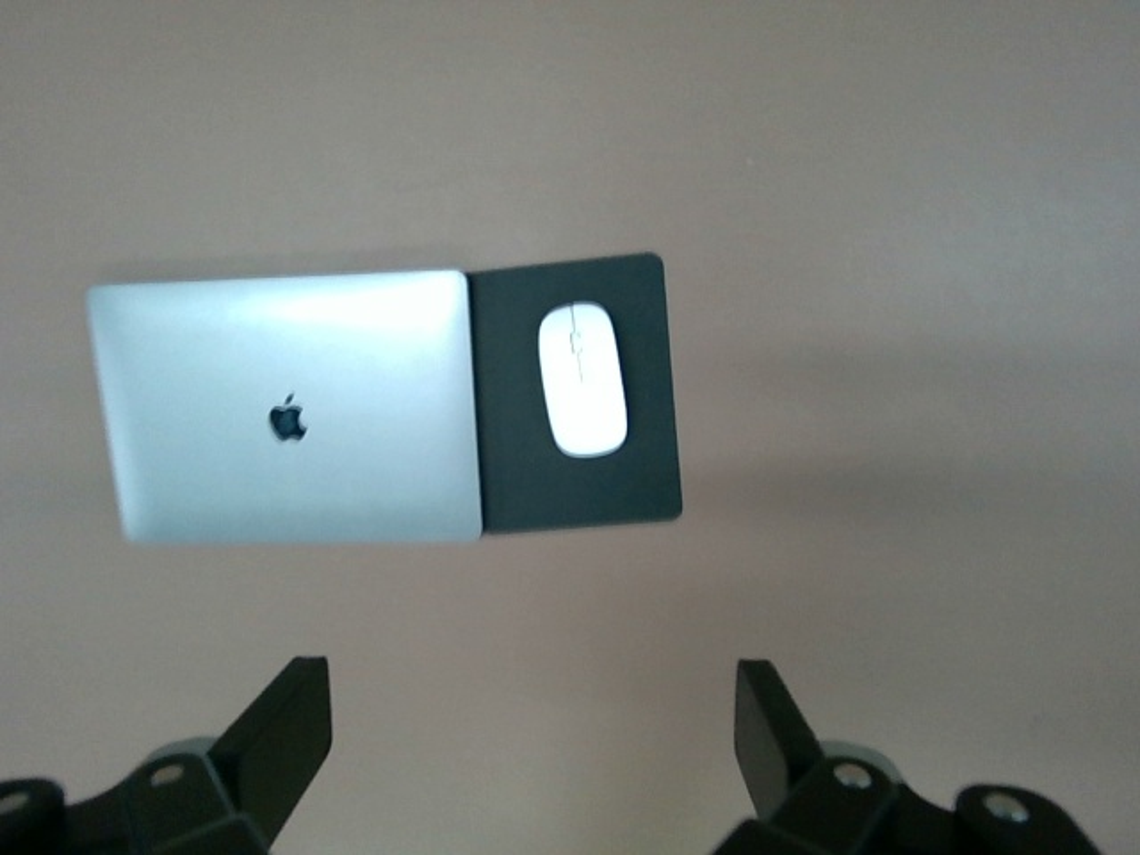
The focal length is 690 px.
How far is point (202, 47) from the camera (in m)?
0.50
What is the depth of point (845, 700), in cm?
57.0
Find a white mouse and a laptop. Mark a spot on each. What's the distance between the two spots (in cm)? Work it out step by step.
White mouse: pixel (583, 390), depth ≈ 52.0 cm
Laptop: pixel (278, 410), depth ≈ 54.1 cm
Difference across the image ≈ 24.0 cm
Depth difference = 54.1 − 52.0 = 2.1 cm
Straight-line distance = √(difference across the image² + depth difference²) = √(24.0² + 2.1²) = 24.1 cm
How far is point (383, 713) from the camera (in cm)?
59.5
